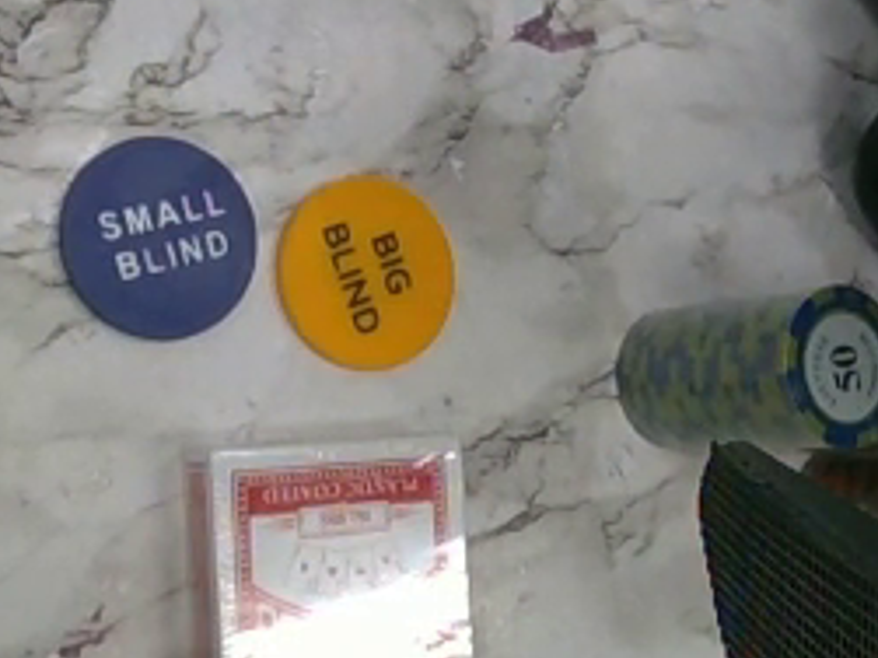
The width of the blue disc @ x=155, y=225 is 4.7 cm.
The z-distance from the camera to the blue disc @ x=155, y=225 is 32.1 cm.
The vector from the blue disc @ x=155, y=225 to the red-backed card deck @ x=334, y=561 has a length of 8.8 cm.
